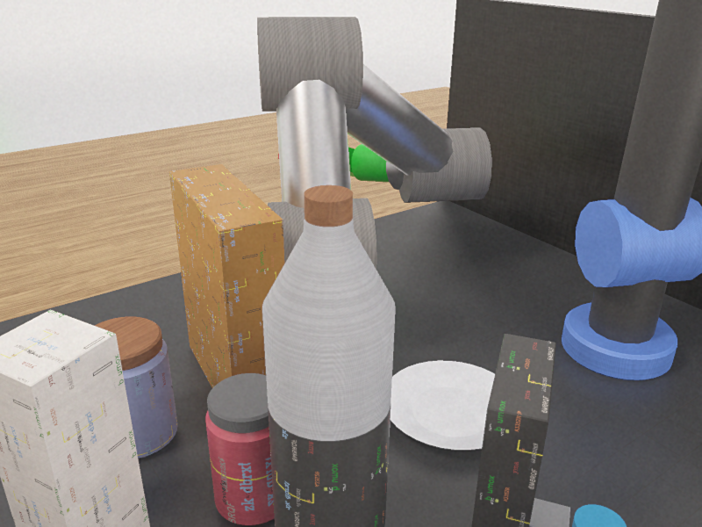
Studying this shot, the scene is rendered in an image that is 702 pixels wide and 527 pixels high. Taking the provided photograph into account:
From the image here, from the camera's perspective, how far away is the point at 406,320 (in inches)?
33.89

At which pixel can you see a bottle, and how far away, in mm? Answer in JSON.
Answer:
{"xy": [329, 373], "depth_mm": 404}

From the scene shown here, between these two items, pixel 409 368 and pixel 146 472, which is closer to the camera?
pixel 146 472

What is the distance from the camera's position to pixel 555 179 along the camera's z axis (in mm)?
1036

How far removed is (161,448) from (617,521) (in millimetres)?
420

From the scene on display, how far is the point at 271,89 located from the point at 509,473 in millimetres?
475

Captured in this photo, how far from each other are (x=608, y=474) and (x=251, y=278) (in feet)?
1.255

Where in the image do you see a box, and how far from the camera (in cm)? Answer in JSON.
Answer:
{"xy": [225, 268], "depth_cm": 57.8}

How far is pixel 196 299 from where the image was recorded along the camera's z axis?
27.81 inches

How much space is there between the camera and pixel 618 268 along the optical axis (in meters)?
0.690

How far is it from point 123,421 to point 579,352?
0.520m

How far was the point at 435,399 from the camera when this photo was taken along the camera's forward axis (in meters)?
0.707

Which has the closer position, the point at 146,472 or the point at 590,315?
the point at 146,472

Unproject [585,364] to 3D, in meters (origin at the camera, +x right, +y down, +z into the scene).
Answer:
(0.275, 0.119, 0.763)

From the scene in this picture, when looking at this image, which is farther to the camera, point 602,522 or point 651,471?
point 651,471

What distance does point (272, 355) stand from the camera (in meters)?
0.420

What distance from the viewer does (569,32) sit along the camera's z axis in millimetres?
950

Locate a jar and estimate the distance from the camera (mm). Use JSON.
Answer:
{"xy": [240, 449], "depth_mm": 514}

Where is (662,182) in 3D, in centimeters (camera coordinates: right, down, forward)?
(31.8, -8.3, 66.4)

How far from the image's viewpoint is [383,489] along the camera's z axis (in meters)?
0.481

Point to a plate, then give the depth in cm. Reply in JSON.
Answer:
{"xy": [442, 403], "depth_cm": 70.1}
